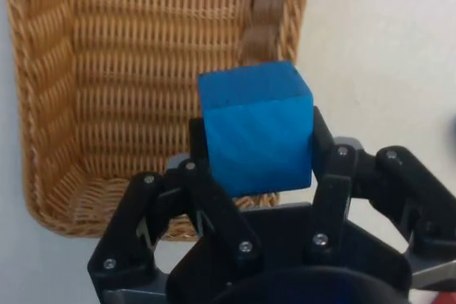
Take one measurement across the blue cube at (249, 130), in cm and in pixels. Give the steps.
Physical size ≈ 4.2 cm
Edges: (207, 137), (312, 121)
Size in pixels = sqrt((312 - 207)^2 + (137 - 121)^2) = 106 px
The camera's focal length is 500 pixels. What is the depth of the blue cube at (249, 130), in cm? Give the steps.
Distance = focal length * physical size / size in pixels = 500 * 4.2 / 106 = 19.8 cm
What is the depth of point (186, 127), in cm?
40.0
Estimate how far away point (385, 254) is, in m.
0.137
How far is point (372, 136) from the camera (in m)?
0.425
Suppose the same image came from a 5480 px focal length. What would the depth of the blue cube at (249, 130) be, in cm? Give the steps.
Distance = focal length * physical size / size in pixels = 5480 * 4.2 / 106 = 217.1 cm
